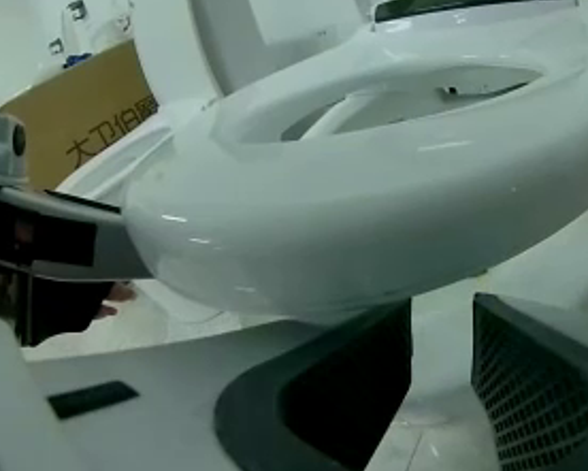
In this picture, how far from the camera is the spot at pixel (369, 50)? Tell me briefly. -> The spot at pixel (369, 50) sits about 38.3 cm away.
Which one's further back, the spot at pixel (314, 26) or the spot at pixel (429, 26)? Tell me briefly. -> The spot at pixel (314, 26) is the farther one.
What's the as-the-crow-flies distance from the spot at pixel (450, 67) to the spot at pixel (314, 26)? Tell me briefly. -> About 57.8 cm, straight-line.
i need the depth for the spot at pixel (192, 30)
Tell me briefly. -> That's 60.2 cm.
From where this photo was taken, how far away is the spot at pixel (450, 67)? Tell me briefly. -> The depth is 30.7 cm.
